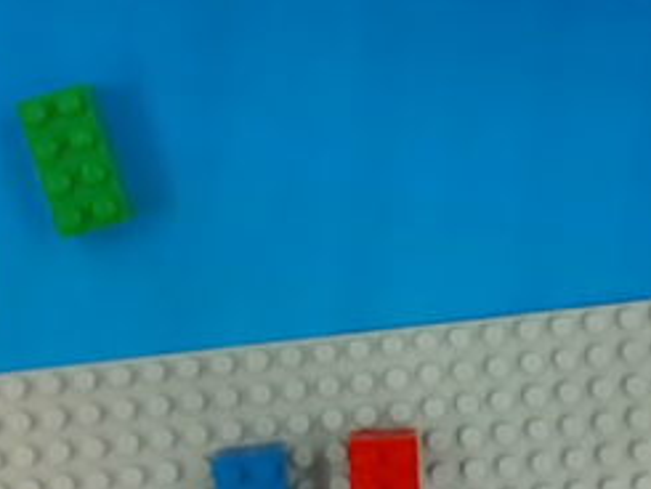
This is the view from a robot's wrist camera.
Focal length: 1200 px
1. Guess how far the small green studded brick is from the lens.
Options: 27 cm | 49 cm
27 cm
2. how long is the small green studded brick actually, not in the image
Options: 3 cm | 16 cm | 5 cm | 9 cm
3 cm
